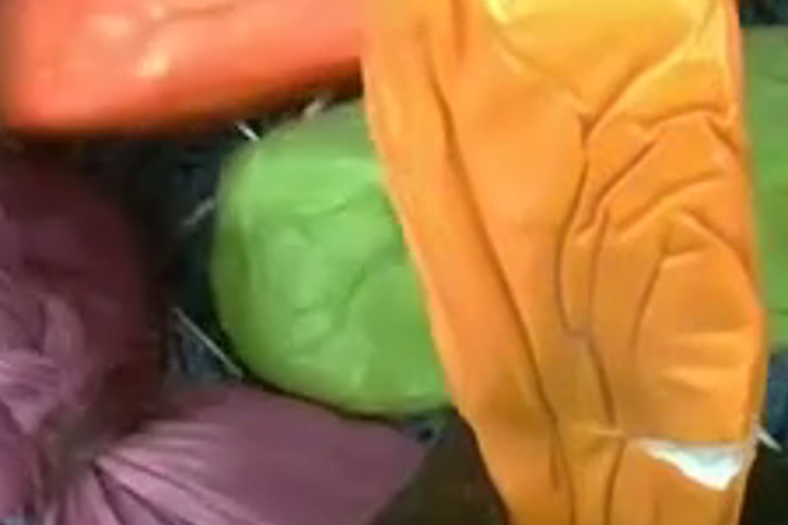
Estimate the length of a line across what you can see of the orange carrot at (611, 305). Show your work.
Actual span ≈ 2.3 cm
Edge pixels: (432, 331), (758, 285)
Apparent span = √((758 - 432)² + (331 - 285)²) = 329 px
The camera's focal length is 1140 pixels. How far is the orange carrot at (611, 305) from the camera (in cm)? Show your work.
Distance from the camera = focal length × actual span / apparent span = 1140 × 2.3 / 329 = 8.0 cm
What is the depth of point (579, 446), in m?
0.081
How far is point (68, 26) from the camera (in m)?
0.133
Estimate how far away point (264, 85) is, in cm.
14.0
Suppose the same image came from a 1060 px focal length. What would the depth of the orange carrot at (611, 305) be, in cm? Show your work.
Distance from the camera = focal length × actual span / apparent span = 1060 × 2.3 / 329 = 7.4 cm
